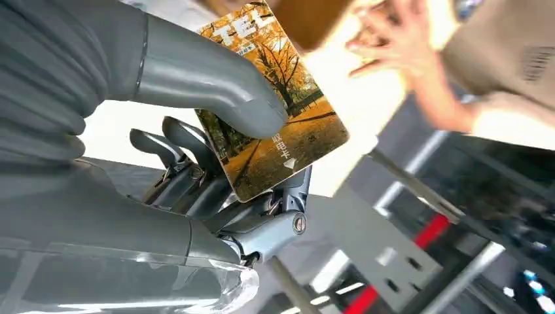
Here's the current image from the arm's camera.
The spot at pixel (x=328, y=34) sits 6.8 inches from the camera.
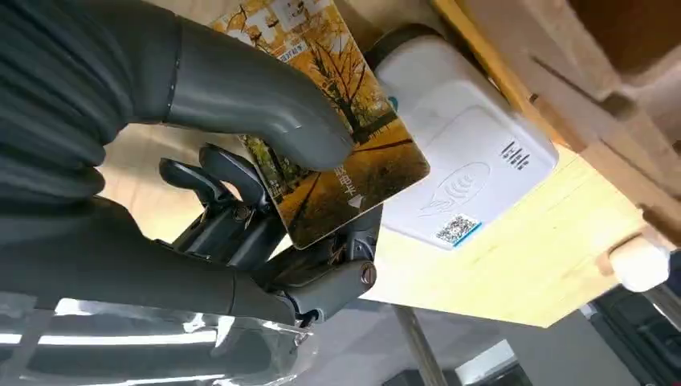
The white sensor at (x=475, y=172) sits 7.3 inches from the camera.
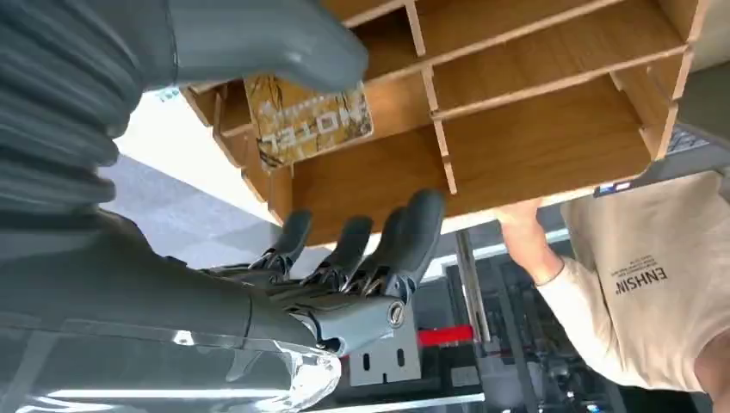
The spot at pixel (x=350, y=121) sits 6.4 inches from the camera.
